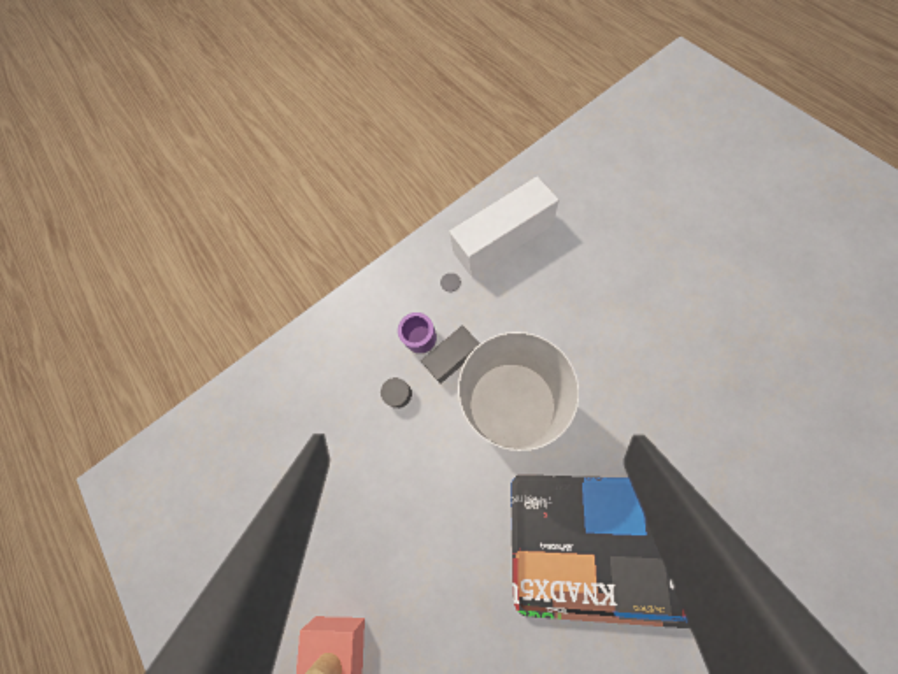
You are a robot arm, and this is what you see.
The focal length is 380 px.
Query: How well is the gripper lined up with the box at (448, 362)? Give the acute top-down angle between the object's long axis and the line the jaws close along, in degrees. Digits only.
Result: 40
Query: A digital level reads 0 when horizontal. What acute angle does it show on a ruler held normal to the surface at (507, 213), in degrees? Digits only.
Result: 90
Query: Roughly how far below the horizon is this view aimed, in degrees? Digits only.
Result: 71
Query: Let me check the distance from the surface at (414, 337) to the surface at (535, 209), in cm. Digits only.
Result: 19.4
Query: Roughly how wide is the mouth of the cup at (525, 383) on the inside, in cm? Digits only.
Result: 9.3
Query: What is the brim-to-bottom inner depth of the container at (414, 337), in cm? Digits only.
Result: 3.2
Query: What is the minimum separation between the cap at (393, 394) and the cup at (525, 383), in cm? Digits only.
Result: 6.4
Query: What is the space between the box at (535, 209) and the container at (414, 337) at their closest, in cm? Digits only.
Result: 7.5
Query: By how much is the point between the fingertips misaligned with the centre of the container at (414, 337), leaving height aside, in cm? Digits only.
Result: 14.7
